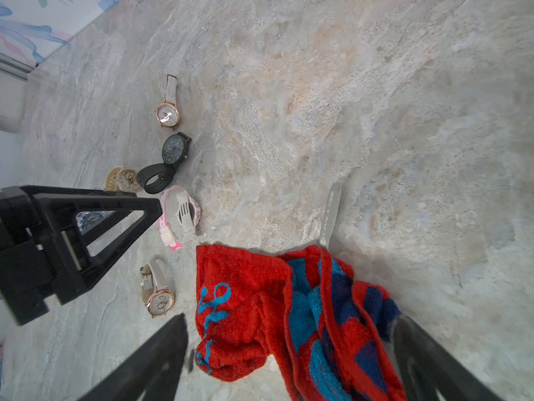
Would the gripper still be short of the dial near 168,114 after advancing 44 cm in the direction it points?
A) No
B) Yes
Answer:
A)
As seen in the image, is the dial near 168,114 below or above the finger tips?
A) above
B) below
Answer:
A)
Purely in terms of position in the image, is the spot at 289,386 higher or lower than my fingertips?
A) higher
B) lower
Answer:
B)
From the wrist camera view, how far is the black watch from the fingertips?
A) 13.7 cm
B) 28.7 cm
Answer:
B)
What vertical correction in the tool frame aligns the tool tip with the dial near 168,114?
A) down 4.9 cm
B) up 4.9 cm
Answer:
B)
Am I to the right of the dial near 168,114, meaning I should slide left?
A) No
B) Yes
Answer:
B)
